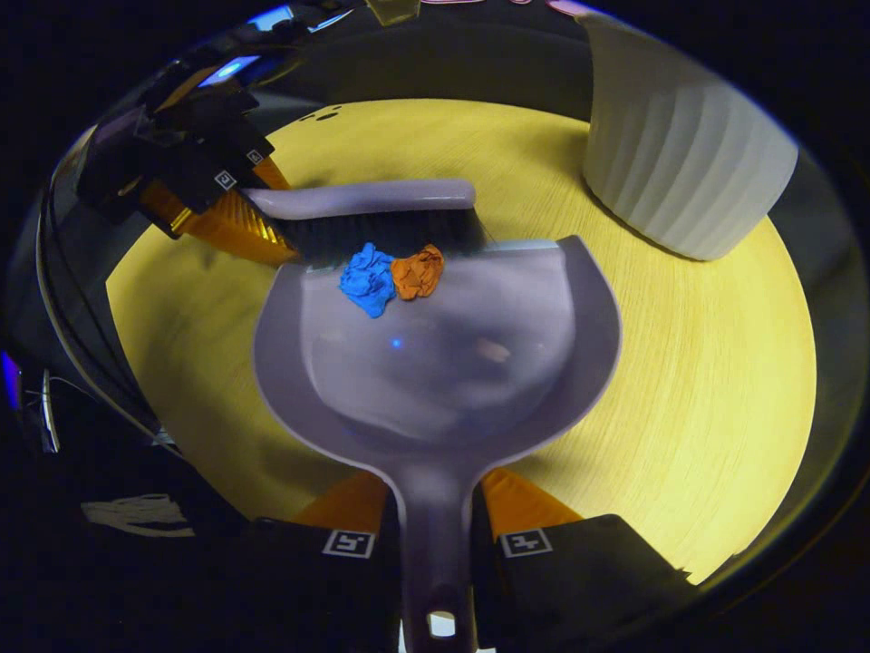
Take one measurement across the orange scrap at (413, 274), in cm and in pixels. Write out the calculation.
True span ~ 3.1 cm
Edges: (393, 280), (443, 267)
Span in the image = sqrt((443 - 393)**2 + (280 - 267)**2) = 52 px
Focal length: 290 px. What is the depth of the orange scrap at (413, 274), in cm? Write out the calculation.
Distance from the camera = focal length * true span / span in the image = 290 * 3.1 / 52 = 17.3 cm
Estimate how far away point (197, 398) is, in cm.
17.2
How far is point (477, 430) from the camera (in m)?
0.138
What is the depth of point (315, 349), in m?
0.170
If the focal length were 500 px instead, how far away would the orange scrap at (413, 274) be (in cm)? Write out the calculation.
Distance from the camera = focal length * true span / span in the image = 500 * 3.1 / 52 = 29.8 cm
